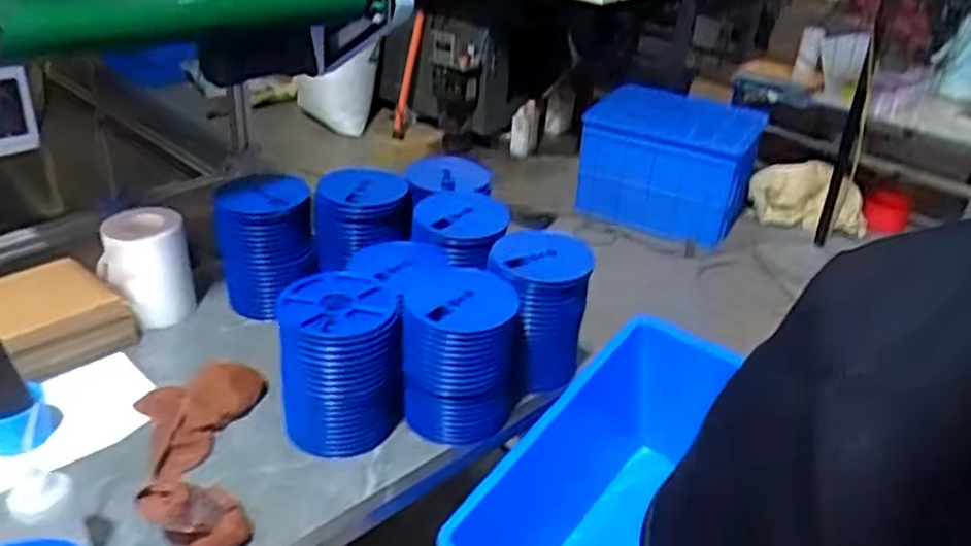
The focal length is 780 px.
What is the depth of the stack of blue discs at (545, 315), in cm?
132.6
